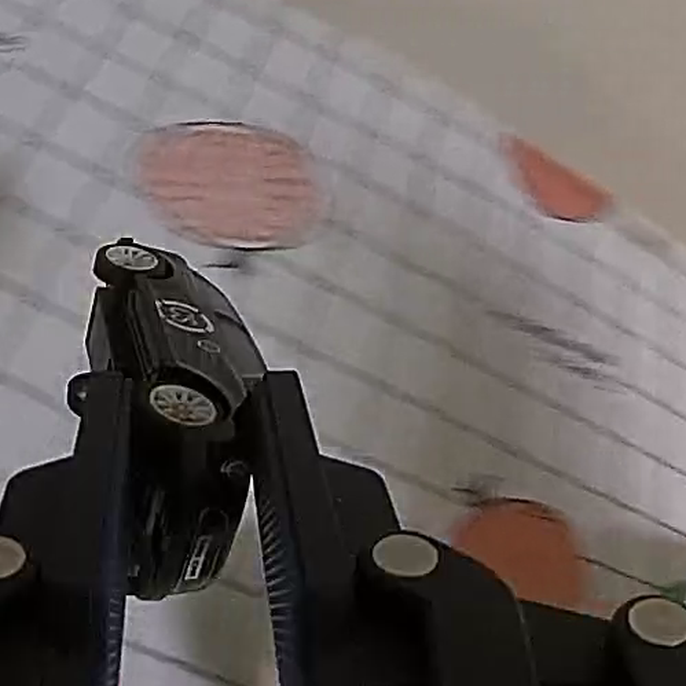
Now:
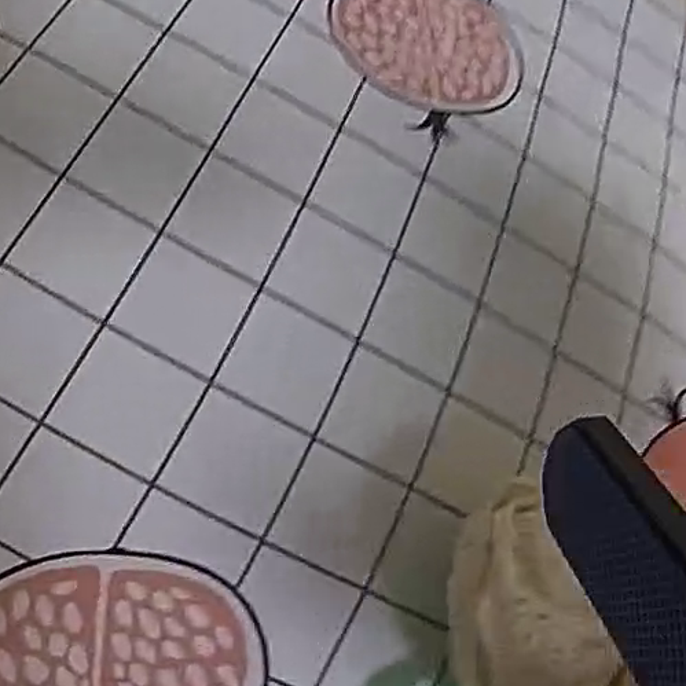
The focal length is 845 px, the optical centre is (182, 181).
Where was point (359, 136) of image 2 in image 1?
hidden
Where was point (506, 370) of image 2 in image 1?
hidden
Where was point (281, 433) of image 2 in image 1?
hidden
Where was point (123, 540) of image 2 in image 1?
out of view
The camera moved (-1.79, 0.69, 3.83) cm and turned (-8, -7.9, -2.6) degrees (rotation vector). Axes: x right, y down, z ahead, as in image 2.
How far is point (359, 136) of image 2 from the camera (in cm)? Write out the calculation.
In image 1: hidden, so can't triangulate
Depth by eye ≈ 24.6 cm
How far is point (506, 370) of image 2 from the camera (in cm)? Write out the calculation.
In image 1: hidden, so can't triangulate
Depth by eye ≈ 22.1 cm
